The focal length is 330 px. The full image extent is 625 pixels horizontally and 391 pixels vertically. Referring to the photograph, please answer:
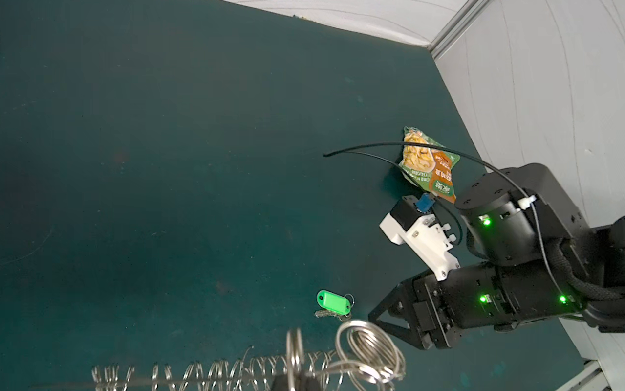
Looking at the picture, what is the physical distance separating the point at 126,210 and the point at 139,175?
4.3cm

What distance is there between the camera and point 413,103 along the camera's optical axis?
0.722 meters

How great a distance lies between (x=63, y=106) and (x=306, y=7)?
480 millimetres

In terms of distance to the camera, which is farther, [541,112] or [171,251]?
[541,112]

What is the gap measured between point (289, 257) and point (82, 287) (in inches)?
8.95

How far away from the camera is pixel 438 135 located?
0.712 metres

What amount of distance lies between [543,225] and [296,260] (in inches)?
10.58

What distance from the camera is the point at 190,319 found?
0.341 metres

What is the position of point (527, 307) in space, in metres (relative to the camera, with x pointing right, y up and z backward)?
(0.178, -0.087, -0.279)

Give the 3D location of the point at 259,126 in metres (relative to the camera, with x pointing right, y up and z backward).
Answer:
(-0.082, 0.096, -0.497)

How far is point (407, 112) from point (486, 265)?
1.458 feet

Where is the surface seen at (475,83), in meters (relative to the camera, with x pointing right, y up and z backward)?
(0.390, 0.249, -0.823)

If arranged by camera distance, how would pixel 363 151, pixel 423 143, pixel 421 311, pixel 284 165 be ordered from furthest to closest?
pixel 423 143 → pixel 363 151 → pixel 284 165 → pixel 421 311

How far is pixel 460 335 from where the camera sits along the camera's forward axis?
0.325 metres

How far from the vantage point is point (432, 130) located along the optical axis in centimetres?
71.0

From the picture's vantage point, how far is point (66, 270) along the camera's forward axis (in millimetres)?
308

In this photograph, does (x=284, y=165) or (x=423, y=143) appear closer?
(x=284, y=165)

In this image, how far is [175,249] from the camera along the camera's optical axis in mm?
364

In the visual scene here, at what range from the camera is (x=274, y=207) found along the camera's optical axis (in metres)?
0.449

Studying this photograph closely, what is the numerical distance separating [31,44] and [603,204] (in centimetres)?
91.5

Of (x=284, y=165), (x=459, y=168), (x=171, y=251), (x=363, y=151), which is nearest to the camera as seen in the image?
(x=171, y=251)

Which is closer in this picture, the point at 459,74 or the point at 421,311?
the point at 421,311

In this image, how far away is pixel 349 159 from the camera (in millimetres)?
558
